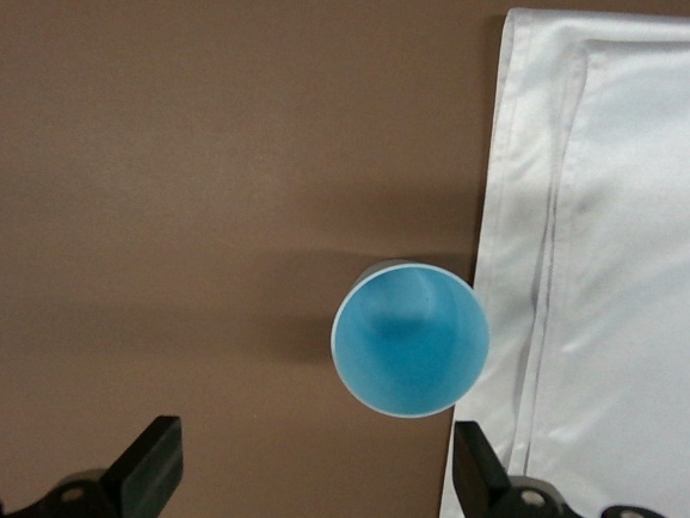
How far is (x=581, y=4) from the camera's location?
0.275 m

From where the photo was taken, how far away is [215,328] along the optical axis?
0.303 meters

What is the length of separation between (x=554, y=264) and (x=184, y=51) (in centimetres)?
26.4

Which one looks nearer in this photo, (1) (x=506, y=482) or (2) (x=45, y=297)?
(1) (x=506, y=482)

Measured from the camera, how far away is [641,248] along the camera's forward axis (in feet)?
0.962

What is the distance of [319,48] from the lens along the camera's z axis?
278mm

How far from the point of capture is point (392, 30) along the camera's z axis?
0.909 ft

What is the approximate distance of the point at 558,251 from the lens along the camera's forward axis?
0.962 feet

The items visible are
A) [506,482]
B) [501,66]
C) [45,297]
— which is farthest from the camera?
[45,297]

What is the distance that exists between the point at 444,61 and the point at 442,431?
0.240 meters

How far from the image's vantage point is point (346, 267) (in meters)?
0.298

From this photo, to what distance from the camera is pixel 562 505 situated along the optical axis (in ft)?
0.340

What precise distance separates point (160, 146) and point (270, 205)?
76 millimetres

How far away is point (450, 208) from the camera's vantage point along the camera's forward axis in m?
0.292

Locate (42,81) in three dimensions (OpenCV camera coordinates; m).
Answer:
(-0.183, -0.108, 0.281)

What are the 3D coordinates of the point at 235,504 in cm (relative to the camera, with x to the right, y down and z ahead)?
(-7.7, 17.3, 32.1)

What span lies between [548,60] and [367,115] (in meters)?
0.113

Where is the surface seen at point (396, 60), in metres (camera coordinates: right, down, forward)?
(0.031, -0.120, 0.279)

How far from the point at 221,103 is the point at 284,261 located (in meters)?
0.105

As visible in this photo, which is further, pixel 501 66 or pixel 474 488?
pixel 501 66

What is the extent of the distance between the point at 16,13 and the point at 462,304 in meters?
0.311

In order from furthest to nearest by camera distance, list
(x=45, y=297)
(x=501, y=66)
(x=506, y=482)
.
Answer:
(x=45, y=297), (x=501, y=66), (x=506, y=482)

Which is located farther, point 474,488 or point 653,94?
point 653,94
